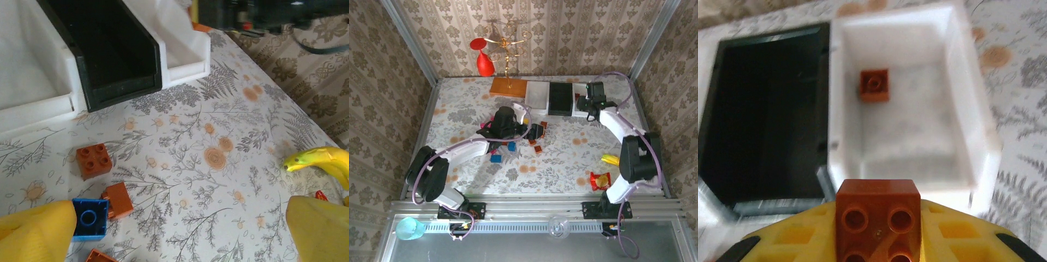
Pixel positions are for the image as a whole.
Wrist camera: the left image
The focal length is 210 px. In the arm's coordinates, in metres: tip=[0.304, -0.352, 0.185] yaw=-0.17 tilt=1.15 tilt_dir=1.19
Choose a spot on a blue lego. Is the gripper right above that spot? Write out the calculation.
Blue lego: at (89, 218)
Going straight down, the gripper lands at: (113, 255)
Offset right in the image ≈ -0.032 m
Offset up in the image ≈ 0.024 m
Image right, in the arm's axes = (cos(yaw), sin(yaw)) = (cos(-0.17), sin(-0.17)) = (0.986, -0.169)
Image up, in the arm's axes = (-sin(yaw), cos(yaw)) = (0.169, 0.986)
Move = offset right · image right + offset up · image up = -0.032 · (0.986, -0.169) + 0.024 · (0.169, 0.986) = (-0.027, 0.029) m
Goal = tip + move = (0.304, -0.352) + (-0.027, 0.029) = (0.277, -0.323) m
Length of the move = √((-0.027)² + 0.029²) = 0.040 m
Lined up (within 0.02 m)? 0.040 ≥ 0.02, so no
